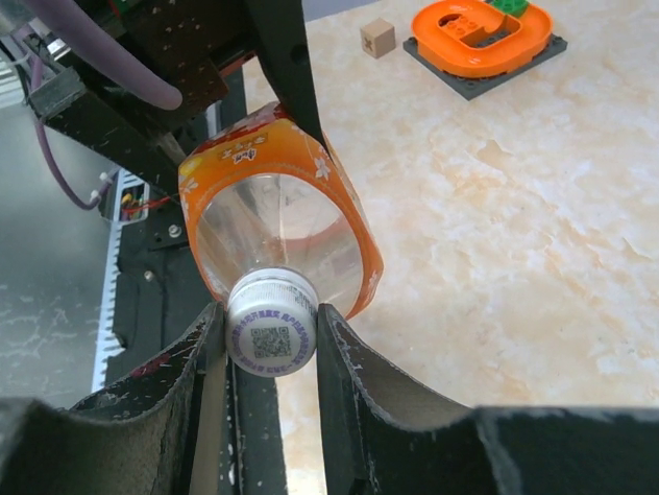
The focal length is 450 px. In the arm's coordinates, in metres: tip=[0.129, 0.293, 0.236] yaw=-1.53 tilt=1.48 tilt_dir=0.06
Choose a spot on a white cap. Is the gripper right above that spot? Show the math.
White cap: at (271, 302)
Spot straight below the gripper: (273, 315)
Offset right in the image ≈ 0.002 m
Offset up in the image ≈ -0.002 m
Image right, in the arm's axes = (cos(yaw), sin(yaw)) = (cos(-1.53), sin(-1.53)) = (0.041, -0.999)
Image up, in the arm's axes = (-sin(yaw), cos(yaw)) = (0.999, 0.041)
Move = offset right × image right + offset up × image up = 0.002 × (0.041, -0.999) + (-0.002) × (0.999, 0.041) = (-0.002, -0.002) m
Target = tip + move = (0.129, 0.293) + (-0.002, -0.002) = (0.127, 0.291) m
Distance to move = √((-0.002)² + (-0.002)²) = 0.003 m
Lined up (within 0.02 m)? 0.003 < 0.02, so yes
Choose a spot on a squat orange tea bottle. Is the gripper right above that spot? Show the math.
Squat orange tea bottle: at (287, 256)
Spot straight below the gripper: (273, 315)
Offset right in the image ≈ 0.002 m
Offset up in the image ≈ 0.030 m
Image right, in the arm's axes = (cos(yaw), sin(yaw)) = (cos(-1.53), sin(-1.53)) = (0.041, -0.999)
Image up, in the arm's axes = (-sin(yaw), cos(yaw)) = (0.999, 0.041)
Move = offset right × image right + offset up × image up = 0.002 × (0.041, -0.999) + 0.030 × (0.999, 0.041) = (0.030, -0.001) m
Target = tip + move = (0.129, 0.293) + (0.030, -0.001) = (0.159, 0.292) m
Distance to move = √(0.030² + (-0.001)²) = 0.030 m
Lined up (within 0.02 m)? 0.030 ≥ 0.02, so no
